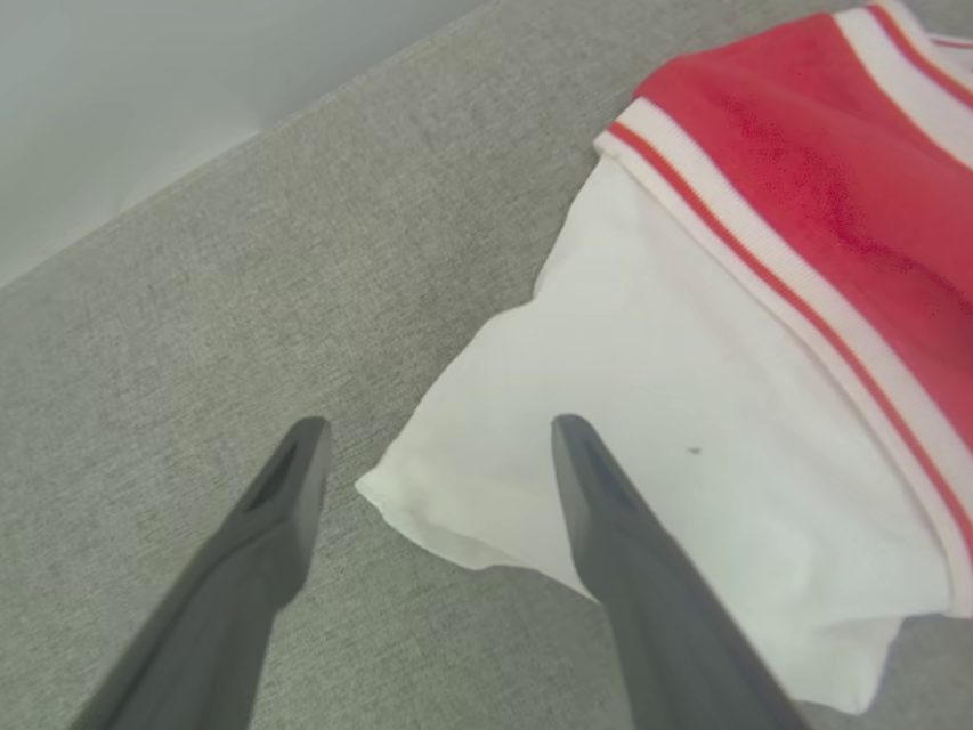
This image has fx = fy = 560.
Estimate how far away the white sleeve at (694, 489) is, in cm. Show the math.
Real size ≈ 12.6 cm
Edges: (482, 328), (891, 638)
Size in pixels = √((891 - 482)² + (638 - 328)²) = 513 px
Distance from the camera = focal length × real size / size in pixels = 560 × 12.6 / 513 = 13.8 cm
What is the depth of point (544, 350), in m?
0.16
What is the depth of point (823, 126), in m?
0.15
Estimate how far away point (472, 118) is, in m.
0.18
